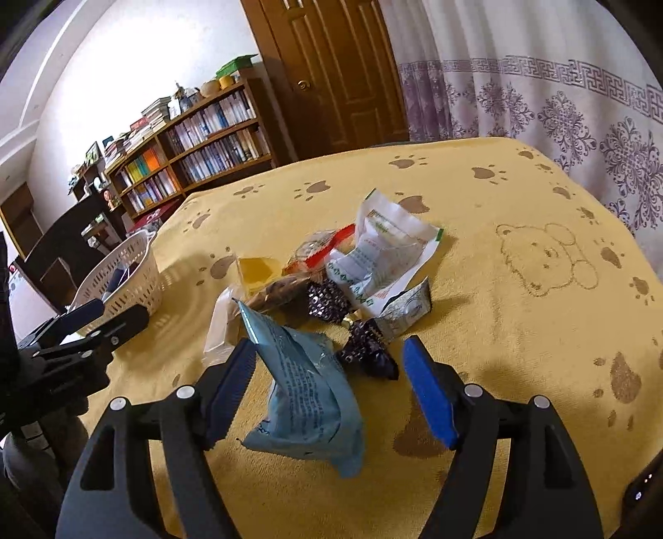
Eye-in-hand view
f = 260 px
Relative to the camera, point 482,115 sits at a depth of 0.617m.
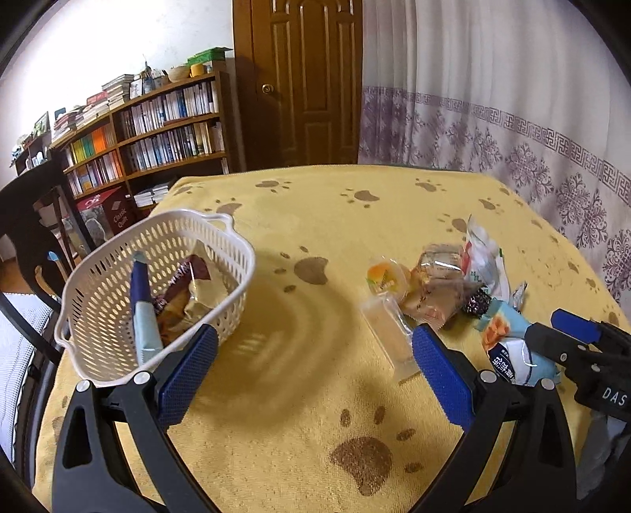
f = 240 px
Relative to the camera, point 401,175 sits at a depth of 0.472m.
